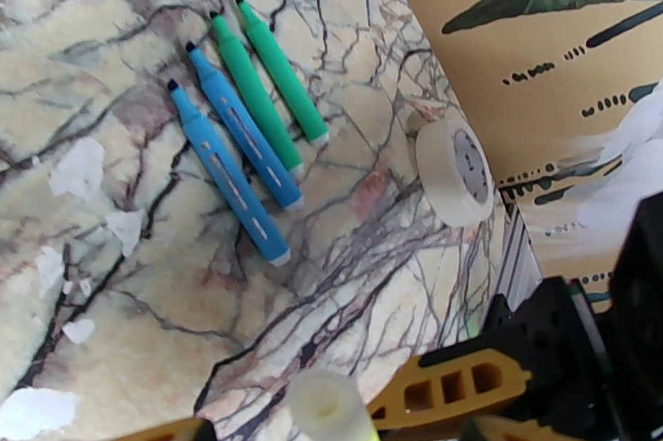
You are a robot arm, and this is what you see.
For the tape roll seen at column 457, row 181 to be kept by the crop, which half of the frame should be trimmed off, left or right?
A: left
B: right
A: left
If you ran np.fliplr on the photo, which side would the tape roll appear on, right or left?
A: right
B: left
B: left
